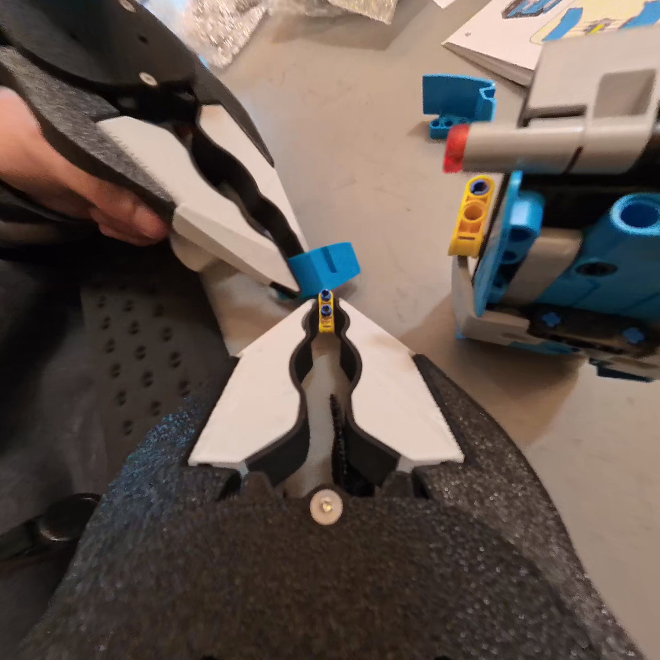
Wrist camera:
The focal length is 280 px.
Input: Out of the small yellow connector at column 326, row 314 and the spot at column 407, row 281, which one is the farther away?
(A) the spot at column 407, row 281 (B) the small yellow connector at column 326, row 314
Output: (A)
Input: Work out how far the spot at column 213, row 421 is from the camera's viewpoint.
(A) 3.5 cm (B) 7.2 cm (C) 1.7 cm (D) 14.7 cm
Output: (B)
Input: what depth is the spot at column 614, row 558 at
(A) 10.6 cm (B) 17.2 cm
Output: (A)
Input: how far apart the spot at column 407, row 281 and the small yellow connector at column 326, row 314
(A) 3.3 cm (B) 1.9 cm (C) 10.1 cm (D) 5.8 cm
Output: (D)
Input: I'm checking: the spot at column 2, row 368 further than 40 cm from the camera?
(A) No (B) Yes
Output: (A)
